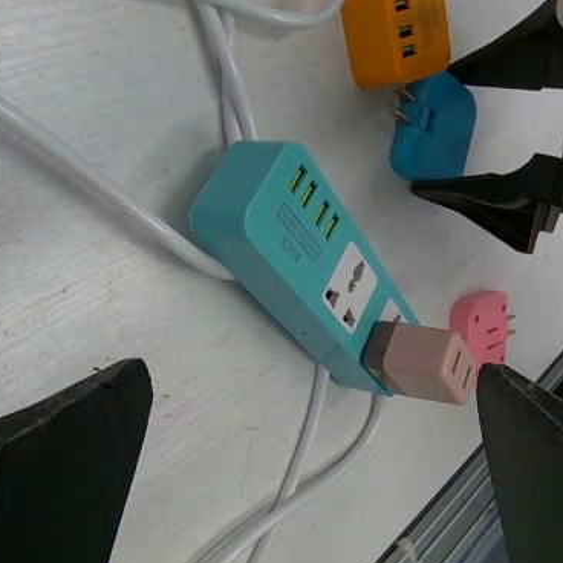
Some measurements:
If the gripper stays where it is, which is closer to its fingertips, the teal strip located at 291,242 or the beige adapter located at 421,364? teal strip
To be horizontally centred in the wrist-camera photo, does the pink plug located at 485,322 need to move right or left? left
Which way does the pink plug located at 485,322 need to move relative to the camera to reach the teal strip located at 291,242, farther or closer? closer
